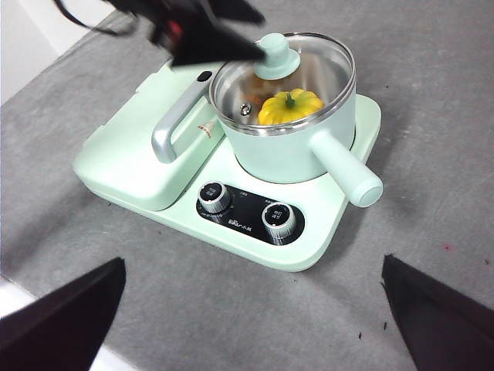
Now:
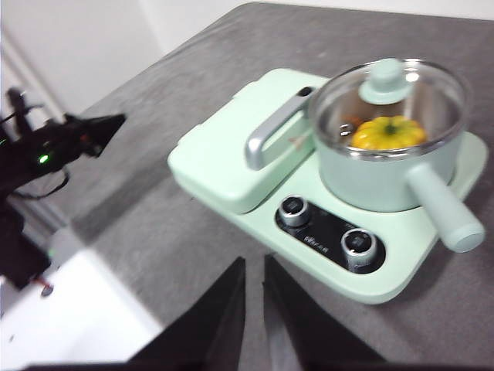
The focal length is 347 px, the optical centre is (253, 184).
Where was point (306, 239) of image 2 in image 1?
[229, 222]
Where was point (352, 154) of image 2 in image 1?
[259, 131]
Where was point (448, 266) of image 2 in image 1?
[363, 221]
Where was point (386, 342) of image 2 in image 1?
[318, 302]
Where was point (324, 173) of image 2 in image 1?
[237, 155]
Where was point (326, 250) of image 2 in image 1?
[249, 229]
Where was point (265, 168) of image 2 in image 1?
[179, 159]
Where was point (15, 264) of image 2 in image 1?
out of view
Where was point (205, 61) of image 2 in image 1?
[103, 58]
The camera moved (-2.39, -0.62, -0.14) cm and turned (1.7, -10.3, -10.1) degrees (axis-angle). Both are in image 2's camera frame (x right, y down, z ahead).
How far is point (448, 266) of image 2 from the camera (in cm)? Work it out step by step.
Match in image 1: (363, 221)
Lens distortion: small
Without the rotation = (363, 221) rotated by (-1.7, 10.3, 10.1) degrees = (427, 261)
Disparity in x = 427 - 448 = -21 px
Pixels from centre = 427 - 253 = 174 px
Depth = (focal length × move right - pixels from centre × move ahead) / disparity = (347 × (-2.39) - 174 × (-0.14)) / (-21) = (-829.33 - (-24.36)) / (-21) = -804.97 / (-21) = 38.3 cm
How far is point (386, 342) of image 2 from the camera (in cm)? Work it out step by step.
Match in image 1: (318, 302)
Lens distortion: small
Without the rotation = (318, 302) rotated by (-1.7, 10.3, 10.1) degrees = (362, 335)
Disparity in x = 362 - 386 = -24 px
Pixels from centre = 362 - 253 = 109 px
Depth = (focal length × move right - pixels from centre × move ahead) / disparity = (347 × (-2.39) - 109 × (-0.14)) / (-24) = (-829.33 - (-15.26)) / (-24) = -814.07 / (-24) = 33.9 cm
